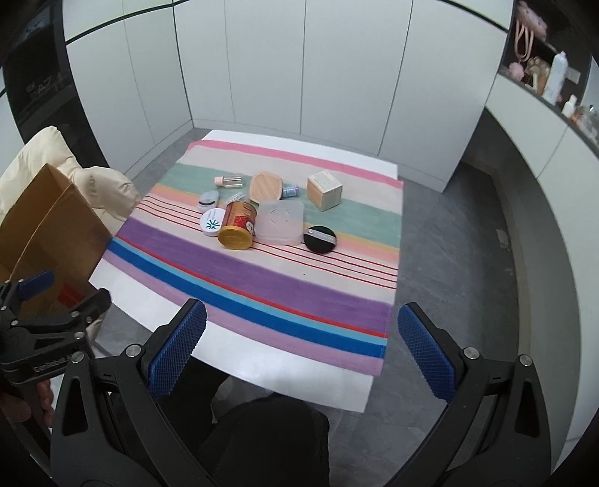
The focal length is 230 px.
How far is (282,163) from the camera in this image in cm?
51.3

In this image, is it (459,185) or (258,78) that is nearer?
(258,78)

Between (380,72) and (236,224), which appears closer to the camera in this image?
(236,224)

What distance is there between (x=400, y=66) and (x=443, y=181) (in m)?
0.682

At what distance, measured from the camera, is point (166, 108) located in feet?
3.881

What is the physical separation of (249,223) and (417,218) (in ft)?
3.147

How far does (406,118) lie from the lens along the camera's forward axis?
0.941 meters

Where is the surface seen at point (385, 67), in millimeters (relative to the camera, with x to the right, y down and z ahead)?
(383, -758, 784)

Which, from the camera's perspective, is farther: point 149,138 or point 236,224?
point 149,138

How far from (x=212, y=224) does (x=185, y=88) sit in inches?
58.35

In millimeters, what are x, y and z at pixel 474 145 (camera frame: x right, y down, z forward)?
(1311, -679, 1270)

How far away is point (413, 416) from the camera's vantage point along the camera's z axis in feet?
1.814

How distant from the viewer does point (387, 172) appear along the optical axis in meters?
0.513

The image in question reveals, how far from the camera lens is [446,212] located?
1073mm

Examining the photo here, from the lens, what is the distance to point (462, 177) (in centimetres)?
127.7

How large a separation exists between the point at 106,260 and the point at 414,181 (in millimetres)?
1407

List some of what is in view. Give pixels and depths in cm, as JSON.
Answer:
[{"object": "tan cube box", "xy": [325, 190], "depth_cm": 39.2}, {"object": "white table", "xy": [262, 367], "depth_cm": 27.0}, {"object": "frosted plastic square container", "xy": [280, 222], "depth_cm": 38.0}, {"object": "black round compact", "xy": [319, 239], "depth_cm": 37.6}, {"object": "striped multicoloured cloth", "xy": [284, 284], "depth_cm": 34.4}, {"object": "gold lid", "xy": [235, 238], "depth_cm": 35.0}]

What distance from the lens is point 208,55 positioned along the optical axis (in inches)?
39.05
